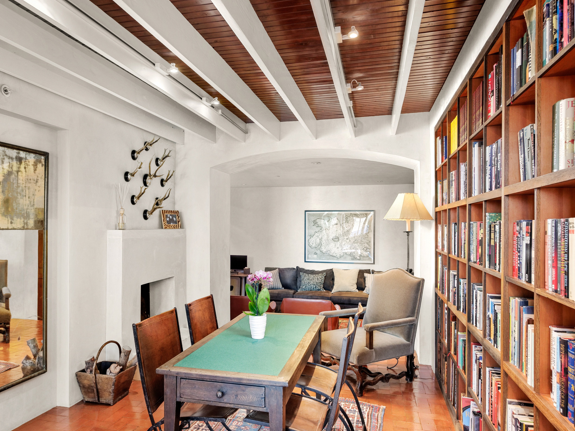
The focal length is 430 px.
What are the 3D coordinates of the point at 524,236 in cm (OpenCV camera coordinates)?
(97, 9, 183)

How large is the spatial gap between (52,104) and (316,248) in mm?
6916

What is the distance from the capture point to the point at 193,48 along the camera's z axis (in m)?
2.67

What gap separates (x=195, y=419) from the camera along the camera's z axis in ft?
6.72

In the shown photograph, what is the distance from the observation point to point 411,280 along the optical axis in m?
4.06

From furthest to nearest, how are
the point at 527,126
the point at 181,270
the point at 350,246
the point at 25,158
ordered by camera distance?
the point at 350,246
the point at 181,270
the point at 25,158
the point at 527,126

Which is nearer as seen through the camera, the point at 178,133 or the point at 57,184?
the point at 57,184

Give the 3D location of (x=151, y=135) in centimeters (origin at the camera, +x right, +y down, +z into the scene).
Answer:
(-153, -89, 470)

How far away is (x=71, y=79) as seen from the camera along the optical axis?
128 inches

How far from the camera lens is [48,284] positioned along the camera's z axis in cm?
330

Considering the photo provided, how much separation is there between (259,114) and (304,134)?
2.85 feet

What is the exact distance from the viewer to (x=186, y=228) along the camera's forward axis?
205 inches

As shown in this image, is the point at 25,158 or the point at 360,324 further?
the point at 360,324

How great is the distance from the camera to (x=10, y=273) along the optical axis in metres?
2.93

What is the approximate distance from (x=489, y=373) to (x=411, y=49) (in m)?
1.81

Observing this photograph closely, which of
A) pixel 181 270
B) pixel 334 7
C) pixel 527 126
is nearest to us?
pixel 527 126

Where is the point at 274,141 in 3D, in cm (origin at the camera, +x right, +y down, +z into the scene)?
(-16, -86, 501)

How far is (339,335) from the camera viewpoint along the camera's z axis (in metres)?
3.84

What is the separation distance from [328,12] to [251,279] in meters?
1.57

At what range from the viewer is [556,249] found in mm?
1550

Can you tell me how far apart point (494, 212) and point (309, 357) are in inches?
51.1

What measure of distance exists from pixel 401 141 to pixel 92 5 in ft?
11.2

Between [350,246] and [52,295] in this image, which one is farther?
[350,246]
